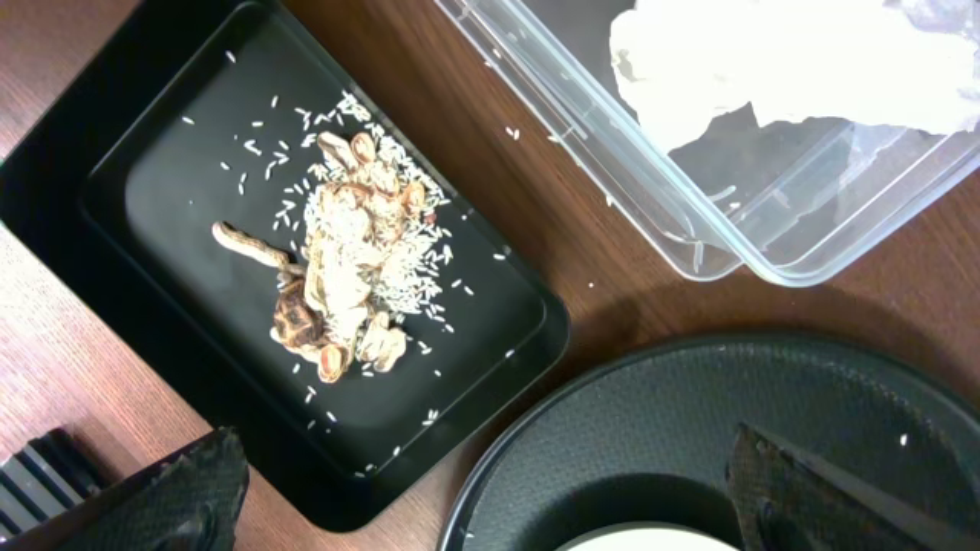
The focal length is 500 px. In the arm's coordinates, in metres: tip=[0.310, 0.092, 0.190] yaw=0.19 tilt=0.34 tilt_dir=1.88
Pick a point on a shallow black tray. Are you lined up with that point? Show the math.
Shallow black tray: at (117, 189)
Spot straight below the gripper: (503, 296)
Gap right in the picture: about -0.229 m
Gap up in the picture: about 0.059 m
Picture right, in the arm's axes = (cos(yaw), sin(yaw)) = (cos(0.19), sin(0.19)) = (0.982, 0.189)
Picture up, in the arm's axes = (-sin(yaw), cos(yaw)) = (-0.189, 0.982)
Move = gap right * picture right + gap up * picture up = -0.229 * (0.982, 0.189) + 0.059 * (-0.189, 0.982) = (-0.236, 0.015) m
New position = tip + move = (0.310, 0.092) + (-0.236, 0.015) = (0.074, 0.107) m
Distance to move = sqrt((-0.236)^2 + 0.015^2) = 0.236 m
Lined up (within 0.02 m)? 0.236 >= 0.02, so no
